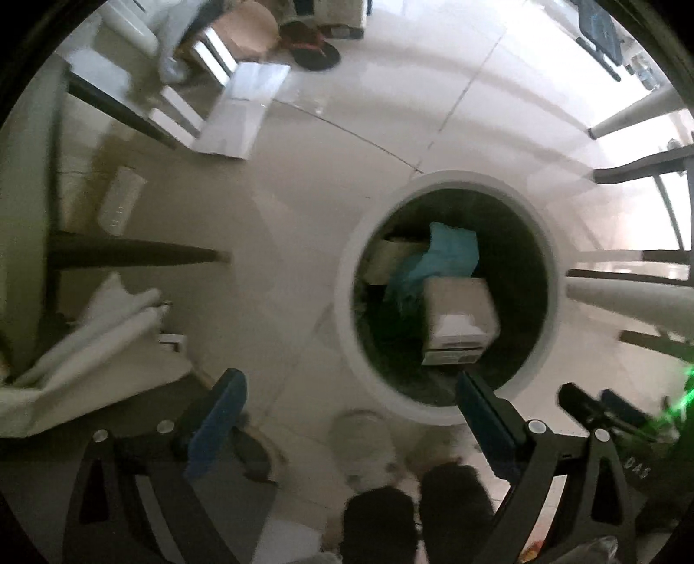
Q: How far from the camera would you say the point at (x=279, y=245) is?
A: 53.2cm
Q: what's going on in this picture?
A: it's a view looking down at a round bin with a small box and some crumpled teal material inside, on a tiled floor with furniture legs around and gripper fingers at the bottom.
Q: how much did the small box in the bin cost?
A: can't tell the price of the box from the photo.
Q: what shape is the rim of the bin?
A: round, like a circle
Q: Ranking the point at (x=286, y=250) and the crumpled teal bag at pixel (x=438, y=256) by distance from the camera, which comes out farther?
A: the point at (x=286, y=250)
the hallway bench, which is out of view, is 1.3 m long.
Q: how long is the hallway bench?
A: 1.3 m
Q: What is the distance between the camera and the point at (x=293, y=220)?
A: 52.8cm
